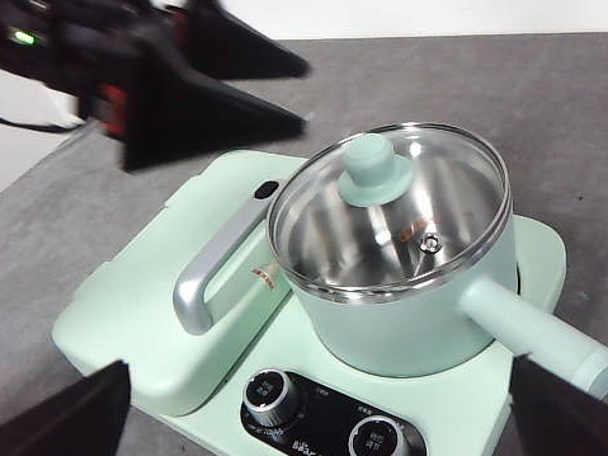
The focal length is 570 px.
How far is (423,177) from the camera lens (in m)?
0.37

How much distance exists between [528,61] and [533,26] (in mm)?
75

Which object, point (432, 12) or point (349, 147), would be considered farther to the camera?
point (432, 12)

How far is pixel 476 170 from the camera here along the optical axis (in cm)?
36.1

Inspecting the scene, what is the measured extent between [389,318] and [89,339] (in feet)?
0.81

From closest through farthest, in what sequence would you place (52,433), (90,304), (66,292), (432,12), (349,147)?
1. (52,433)
2. (349,147)
3. (90,304)
4. (66,292)
5. (432,12)

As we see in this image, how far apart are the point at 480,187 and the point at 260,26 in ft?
2.39

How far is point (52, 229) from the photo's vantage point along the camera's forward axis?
754 mm

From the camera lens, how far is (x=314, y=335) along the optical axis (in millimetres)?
417

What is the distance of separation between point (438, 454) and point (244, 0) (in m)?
0.84

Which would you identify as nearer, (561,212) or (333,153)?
(333,153)

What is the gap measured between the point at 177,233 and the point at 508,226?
288 millimetres

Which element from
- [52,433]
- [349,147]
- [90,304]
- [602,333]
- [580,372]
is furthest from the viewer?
[90,304]

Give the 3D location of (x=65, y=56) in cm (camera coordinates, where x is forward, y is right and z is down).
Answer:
(27.9, -11.4, -8.2)

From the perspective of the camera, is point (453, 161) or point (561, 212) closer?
point (453, 161)

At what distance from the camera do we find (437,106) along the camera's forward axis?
680 millimetres

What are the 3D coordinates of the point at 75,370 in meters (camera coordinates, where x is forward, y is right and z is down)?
(0.554, -0.218, 0.136)

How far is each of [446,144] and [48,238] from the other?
0.56 meters

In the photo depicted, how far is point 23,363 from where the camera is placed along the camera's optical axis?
0.58 meters

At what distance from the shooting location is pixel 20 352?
59.8cm

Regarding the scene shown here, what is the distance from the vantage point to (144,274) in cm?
47.8

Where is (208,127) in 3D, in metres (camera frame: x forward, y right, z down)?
(0.287, -0.047, -0.050)

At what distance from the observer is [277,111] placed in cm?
28.6
